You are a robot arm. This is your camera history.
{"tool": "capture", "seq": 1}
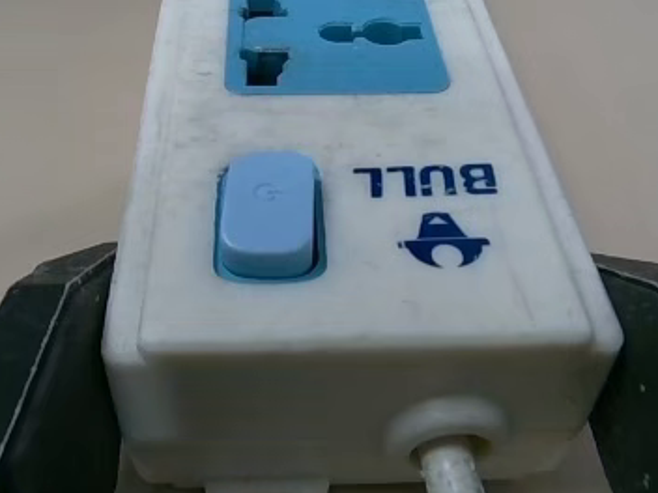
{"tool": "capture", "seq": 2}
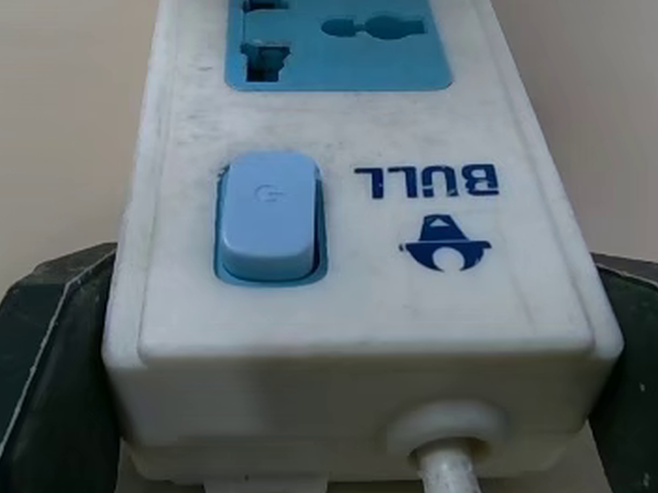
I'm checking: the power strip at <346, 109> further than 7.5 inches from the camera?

No

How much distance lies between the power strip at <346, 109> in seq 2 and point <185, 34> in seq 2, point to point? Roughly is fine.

Approx. 1 inch

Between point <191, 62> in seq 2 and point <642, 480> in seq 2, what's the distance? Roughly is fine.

Approx. 3 inches

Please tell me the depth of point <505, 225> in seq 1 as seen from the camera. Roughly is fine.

Approx. 3 inches

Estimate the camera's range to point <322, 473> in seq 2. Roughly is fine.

Approx. 4 inches

